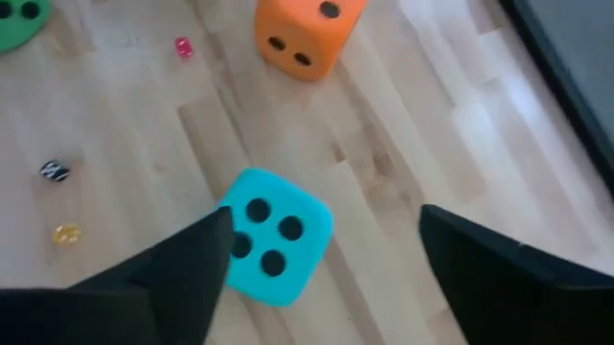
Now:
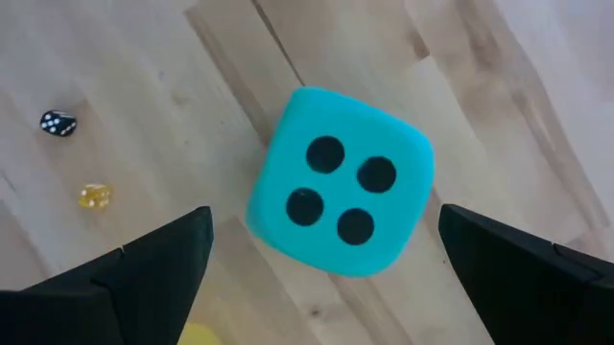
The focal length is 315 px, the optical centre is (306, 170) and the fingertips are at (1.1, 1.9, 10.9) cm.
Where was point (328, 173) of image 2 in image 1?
[259, 223]
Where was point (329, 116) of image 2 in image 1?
[263, 185]
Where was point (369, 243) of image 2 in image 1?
[282, 276]
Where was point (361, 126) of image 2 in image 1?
[284, 195]
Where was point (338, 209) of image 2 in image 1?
[262, 249]
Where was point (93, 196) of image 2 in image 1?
[67, 233]
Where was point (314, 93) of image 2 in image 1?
[257, 171]
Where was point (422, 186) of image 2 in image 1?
[321, 239]
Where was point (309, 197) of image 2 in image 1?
[243, 238]
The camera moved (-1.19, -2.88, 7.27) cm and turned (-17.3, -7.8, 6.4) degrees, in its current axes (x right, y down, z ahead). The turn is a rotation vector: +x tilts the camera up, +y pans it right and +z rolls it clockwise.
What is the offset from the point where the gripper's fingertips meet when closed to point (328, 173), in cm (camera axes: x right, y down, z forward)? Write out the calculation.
In image 1: (259, 223)
Lens distortion: small
With the camera's turn undone = (259, 223) rotated by (17.3, 7.8, -6.4) degrees = (303, 130)
Disparity in y = 130 - 173 = -43 px
Pixels from centre = 130 - 170 = -40 px
Depth = (focal length * move down - pixels from centre * move ahead) / disparity = (315 * (-2.88) - (-40) * 7.27) / (-43) = (-907.2 - (-290.8)) / (-43) = -616.4 / (-43) = 14.3 cm
Right of the camera = (x - centre x) * depth / focal length = (328 - 306) * 14.3 / 315 = 1.0 cm
Down from the camera = (y - centre y) * depth / focal length = (173 - 170) * 14.3 / 315 = 0.1 cm
Offset = (right, down, depth) - fingertips = (1.0, 0.1, 14.3) - (1.1, 1.9, 10.9) = (-0.1, -1.8, 3.4) cm
If I closed now, would that point be between the fingertips? no
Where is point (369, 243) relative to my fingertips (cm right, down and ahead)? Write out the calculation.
In image 1: (282, 276)
Lens distortion: small
With the camera's turn undone = (282, 276) rotated by (17.3, 7.8, -6.4) degrees = (332, 177)
Disparity in y = 177 - 243 = -66 px
Pixels from centre = 177 - 170 = 7 px
Depth = (focal length * move down - pixels from centre * move ahead) / disparity = (315 * (-2.88) - 7 * 7.27) / (-66) = (-907.2 - 50.89) / (-66) = -958.09 / (-66) = 14.5 cm
Right of the camera = (x - centre x) * depth / focal length = (369 - 306) * 14.5 / 315 = 2.9 cm
Down from the camera = (y - centre y) * depth / focal length = (243 - 170) * 14.5 / 315 = 3.4 cm
Offset = (right, down, depth) - fingertips = (2.9, 3.4, 14.5) - (1.1, 1.9, 10.9) = (1.8, 1.5, 3.6) cm
If I closed now, would that point be between the fingertips? no
